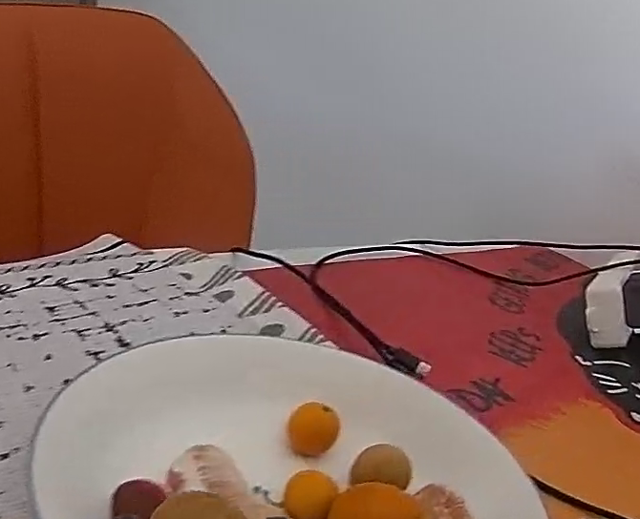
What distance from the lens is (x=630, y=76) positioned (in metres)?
0.762

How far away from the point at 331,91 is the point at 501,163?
1.075 ft

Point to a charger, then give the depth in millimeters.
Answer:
(639, 302), 560 millimeters

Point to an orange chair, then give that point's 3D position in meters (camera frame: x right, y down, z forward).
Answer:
[42,131], at (-0.286, -0.142, 0.704)

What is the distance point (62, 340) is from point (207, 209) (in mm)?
444

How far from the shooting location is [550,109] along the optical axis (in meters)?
0.846

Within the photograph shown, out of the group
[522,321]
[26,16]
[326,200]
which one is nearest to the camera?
[522,321]

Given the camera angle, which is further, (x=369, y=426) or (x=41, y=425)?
(x=369, y=426)

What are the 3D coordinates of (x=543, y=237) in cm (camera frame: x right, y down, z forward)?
(28.4, -3.4, 87.6)

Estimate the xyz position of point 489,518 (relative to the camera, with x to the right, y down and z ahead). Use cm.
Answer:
(7.4, 10.6, 28.0)

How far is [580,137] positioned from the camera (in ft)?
2.695

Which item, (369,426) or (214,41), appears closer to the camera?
(369,426)

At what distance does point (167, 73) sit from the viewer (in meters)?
0.778

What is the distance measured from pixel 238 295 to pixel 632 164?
1.803 ft

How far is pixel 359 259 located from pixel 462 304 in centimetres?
9.6

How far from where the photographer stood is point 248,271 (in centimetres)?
53.0

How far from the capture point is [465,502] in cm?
29.3

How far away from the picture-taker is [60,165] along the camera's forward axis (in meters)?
0.721

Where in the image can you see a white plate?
[118,398]

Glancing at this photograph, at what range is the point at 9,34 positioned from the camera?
668 mm
